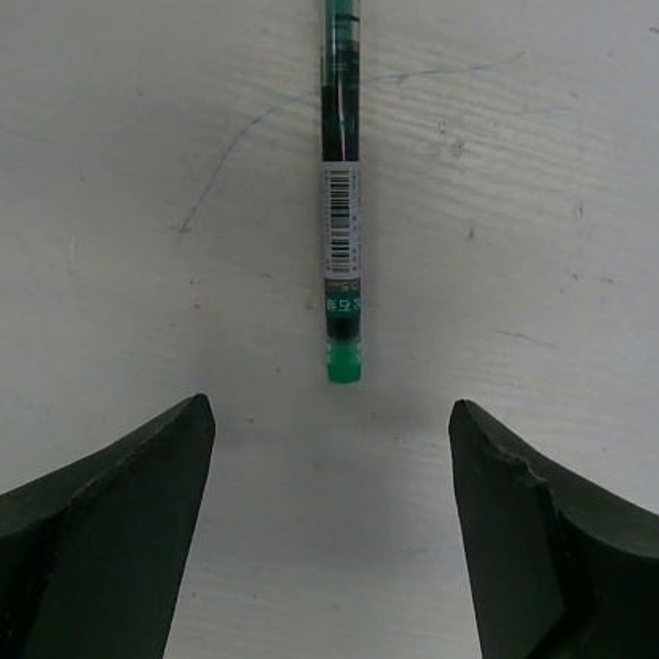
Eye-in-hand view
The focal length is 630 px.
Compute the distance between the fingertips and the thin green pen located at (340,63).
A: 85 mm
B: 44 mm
A
